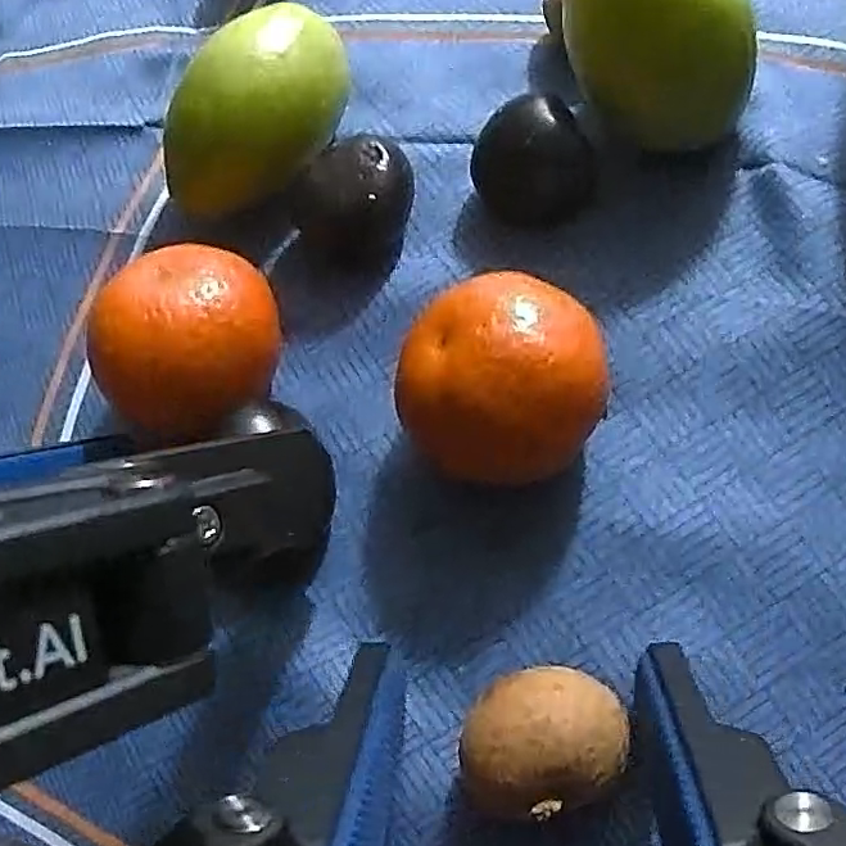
Considering true physical size, which is larger: the small brown fruit at (544,741) or the green mango?
Options: the green mango | the small brown fruit
Answer: the green mango
Say whether the small brown fruit at (544,741) appears up or down from the green apple in the image.
Options: up | down
Answer: down
Moving the green mango horizontally to reach the green apple: right or left?
Options: left | right
Answer: right
How must the green mango at (256,105) translate in the camera frame (left/right, up/down, forward/back) to arrive where the small brown fruit at (544,741) is?
Options: left: 2 in / up: 4 in / back: 2 in | right: 2 in / down: 4 in / back: 2 in | right: 2 in / up: 4 in / back: 2 in | left: 2 in / down: 4 in / back: 2 in
Answer: right: 2 in / down: 4 in / back: 2 in
